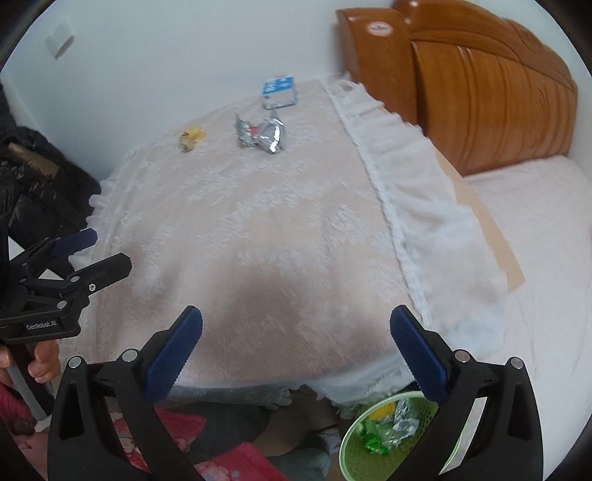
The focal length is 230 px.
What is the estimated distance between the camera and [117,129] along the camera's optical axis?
17.37 inches

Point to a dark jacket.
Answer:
[33, 185]

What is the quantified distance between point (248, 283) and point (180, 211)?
179 millimetres

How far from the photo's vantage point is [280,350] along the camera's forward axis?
0.178 meters

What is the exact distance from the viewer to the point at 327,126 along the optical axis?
333 mm

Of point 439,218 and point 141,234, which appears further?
point 141,234

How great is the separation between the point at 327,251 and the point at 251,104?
1.384ft

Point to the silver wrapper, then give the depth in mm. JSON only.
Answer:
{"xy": [261, 134], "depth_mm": 314}

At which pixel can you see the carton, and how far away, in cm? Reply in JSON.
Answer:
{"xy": [278, 91], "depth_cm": 37.7}

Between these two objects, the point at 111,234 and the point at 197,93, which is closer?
the point at 111,234

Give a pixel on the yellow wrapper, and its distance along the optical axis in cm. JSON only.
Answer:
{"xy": [191, 139], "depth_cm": 40.0}

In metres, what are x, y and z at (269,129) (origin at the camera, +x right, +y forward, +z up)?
(-0.038, 0.311, 0.171)

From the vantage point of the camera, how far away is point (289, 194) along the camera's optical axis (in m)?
0.268

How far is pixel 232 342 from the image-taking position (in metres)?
0.191

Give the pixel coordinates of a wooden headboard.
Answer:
(481, 85)

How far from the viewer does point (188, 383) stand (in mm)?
178

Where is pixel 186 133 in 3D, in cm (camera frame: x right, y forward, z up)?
(-22.4, 39.3, 22.8)

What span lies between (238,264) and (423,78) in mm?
527

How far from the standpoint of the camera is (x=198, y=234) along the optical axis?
0.899 ft

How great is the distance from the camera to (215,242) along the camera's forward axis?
25.9cm

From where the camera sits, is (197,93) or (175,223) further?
(197,93)

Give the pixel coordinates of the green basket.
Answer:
(348,448)

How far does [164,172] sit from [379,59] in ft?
1.657
